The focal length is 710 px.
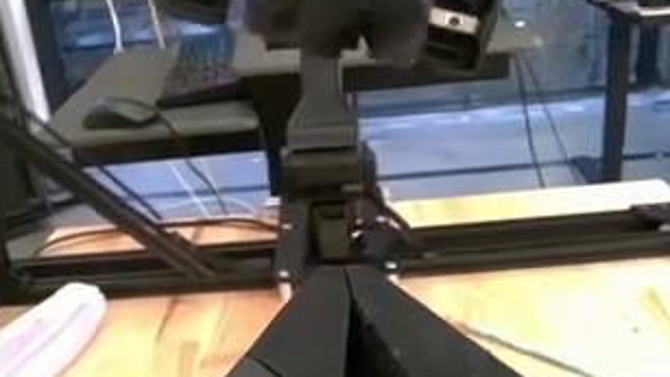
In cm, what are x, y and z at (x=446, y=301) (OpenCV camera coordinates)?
(10.3, 10.7, 67.9)

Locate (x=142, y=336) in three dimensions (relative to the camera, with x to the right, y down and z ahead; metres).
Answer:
(-0.182, 0.139, 0.655)

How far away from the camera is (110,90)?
1.233 meters

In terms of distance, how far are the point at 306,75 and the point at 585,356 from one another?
0.349 meters

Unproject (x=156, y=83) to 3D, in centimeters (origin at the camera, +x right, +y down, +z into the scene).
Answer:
(-32.1, -18.8, 123.7)

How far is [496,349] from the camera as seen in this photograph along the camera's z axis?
0.605 metres

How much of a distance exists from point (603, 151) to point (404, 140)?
0.951 metres

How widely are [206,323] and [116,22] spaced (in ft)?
10.690

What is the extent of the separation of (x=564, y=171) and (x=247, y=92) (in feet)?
7.185

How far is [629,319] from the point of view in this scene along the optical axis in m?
0.632

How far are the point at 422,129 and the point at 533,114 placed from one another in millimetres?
562

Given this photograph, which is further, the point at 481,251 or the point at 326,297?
the point at 481,251

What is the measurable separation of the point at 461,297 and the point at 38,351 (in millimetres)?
387

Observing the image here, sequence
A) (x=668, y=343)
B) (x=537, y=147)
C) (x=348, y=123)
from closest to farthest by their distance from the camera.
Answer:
(x=668, y=343)
(x=348, y=123)
(x=537, y=147)

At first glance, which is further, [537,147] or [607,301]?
[537,147]

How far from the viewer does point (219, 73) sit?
4.004ft

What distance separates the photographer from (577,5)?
361.4cm

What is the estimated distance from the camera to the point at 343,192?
0.705 meters

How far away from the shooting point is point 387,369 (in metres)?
0.078

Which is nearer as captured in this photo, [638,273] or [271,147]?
[638,273]

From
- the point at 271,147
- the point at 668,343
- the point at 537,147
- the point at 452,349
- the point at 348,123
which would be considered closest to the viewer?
the point at 452,349

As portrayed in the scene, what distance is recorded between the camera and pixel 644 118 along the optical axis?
12.063 ft

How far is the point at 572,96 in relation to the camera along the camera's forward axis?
12.429 feet
